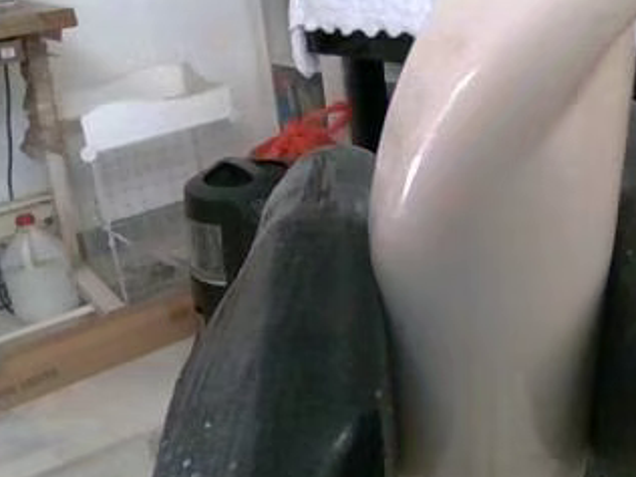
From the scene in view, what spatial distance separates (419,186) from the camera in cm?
6.1

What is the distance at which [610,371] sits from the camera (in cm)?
6.9

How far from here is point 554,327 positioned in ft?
0.217

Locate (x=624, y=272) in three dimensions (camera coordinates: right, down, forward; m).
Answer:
(0.026, 0.003, 0.066)

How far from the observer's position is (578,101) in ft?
0.186

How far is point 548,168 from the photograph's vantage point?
0.058m

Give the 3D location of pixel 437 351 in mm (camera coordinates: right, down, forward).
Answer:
(10, 9, 69)

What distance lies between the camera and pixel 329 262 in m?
0.068

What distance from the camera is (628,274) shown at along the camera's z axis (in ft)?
0.216

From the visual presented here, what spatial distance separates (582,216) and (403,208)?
1.4cm

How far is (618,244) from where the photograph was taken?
6.8 centimetres

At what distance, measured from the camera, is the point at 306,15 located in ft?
4.759

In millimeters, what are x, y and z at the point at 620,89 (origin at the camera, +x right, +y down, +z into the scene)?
(23, -11, 59)
